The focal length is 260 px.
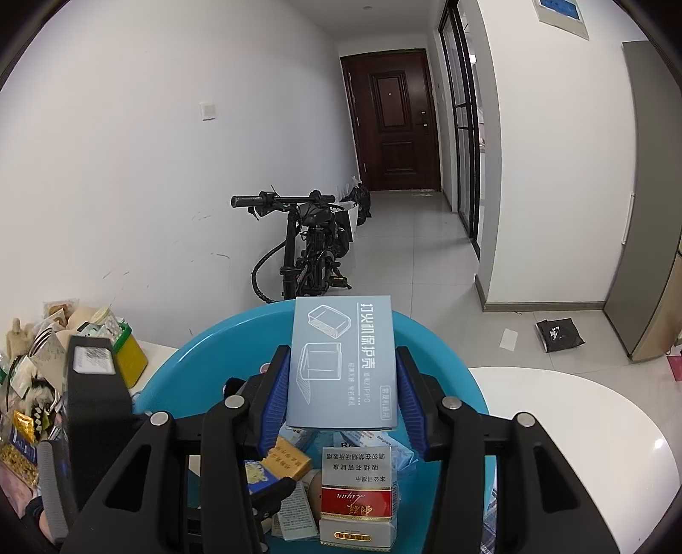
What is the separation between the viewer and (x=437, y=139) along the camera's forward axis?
3.05 meters

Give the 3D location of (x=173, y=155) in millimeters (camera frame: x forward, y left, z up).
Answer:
(757, 631, 492)

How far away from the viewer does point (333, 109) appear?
2.50m

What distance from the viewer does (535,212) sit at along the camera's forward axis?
3.225 ft

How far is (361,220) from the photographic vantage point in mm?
2750

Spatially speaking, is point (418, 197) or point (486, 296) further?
point (418, 197)

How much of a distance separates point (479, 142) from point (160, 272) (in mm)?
2211

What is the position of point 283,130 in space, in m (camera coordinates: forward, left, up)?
(1.537, 0.382, 1.052)

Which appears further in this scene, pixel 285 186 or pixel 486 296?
pixel 285 186

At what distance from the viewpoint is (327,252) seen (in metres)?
1.49

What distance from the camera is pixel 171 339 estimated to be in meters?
0.81

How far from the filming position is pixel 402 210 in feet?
9.92

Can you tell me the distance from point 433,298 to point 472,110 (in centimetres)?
150.3

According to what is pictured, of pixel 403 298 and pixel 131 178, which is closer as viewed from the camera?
pixel 131 178

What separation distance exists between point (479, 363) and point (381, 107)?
341.2 cm

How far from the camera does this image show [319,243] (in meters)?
1.42

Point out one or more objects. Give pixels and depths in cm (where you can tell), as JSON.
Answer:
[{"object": "black bicycle", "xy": [311, 252]}, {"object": "pale blue lighter-case box", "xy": [341, 362], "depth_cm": 10.6}, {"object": "white table", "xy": [576, 426]}]

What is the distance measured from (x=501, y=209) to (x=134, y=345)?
4.619ft
